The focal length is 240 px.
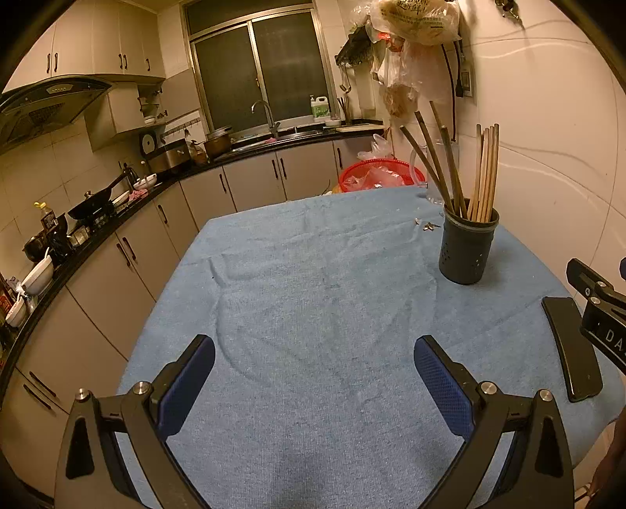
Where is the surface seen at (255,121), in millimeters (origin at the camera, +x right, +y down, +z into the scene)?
(-478, -1232, 1706)

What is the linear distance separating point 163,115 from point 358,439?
237.4 cm

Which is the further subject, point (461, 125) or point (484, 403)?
point (461, 125)

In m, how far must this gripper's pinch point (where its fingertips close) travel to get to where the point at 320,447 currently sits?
0.12

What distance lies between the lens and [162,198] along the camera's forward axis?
120.2cm

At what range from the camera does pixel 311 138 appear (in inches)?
50.90

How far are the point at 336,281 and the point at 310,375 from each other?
14.7 centimetres

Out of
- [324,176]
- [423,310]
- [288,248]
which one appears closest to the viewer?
[423,310]

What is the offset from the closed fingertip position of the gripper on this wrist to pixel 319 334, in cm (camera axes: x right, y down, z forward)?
(0.9, 4.1, 13.5)

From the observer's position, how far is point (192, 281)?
1.285 feet

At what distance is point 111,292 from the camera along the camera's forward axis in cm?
76.8

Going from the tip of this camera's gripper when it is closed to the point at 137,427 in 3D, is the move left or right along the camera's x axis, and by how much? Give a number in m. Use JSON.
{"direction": "left", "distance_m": 0.050}

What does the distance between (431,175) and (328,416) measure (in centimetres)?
28.1

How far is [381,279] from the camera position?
322 mm

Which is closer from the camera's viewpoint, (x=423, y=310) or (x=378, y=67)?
(x=423, y=310)

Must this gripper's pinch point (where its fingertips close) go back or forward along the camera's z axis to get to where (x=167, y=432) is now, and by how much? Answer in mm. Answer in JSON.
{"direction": "back", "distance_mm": 76}

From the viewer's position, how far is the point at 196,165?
4.561 ft

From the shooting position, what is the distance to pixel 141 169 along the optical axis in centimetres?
144.7

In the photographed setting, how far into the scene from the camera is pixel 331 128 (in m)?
1.39

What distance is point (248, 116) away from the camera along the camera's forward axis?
5.501 feet

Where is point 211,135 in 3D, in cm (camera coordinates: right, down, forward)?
(-78.1, -103.2, 154.5)

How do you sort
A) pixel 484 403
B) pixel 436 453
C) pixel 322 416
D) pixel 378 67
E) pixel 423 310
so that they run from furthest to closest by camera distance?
1. pixel 378 67
2. pixel 423 310
3. pixel 322 416
4. pixel 436 453
5. pixel 484 403

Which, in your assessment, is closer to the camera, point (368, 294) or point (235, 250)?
point (368, 294)

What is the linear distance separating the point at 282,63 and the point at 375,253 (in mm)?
1977

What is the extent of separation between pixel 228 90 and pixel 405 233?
2012 mm

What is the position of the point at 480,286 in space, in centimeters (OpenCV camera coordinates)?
(23.6, 2.5, 27.5)

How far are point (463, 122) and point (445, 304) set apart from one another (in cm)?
61.7
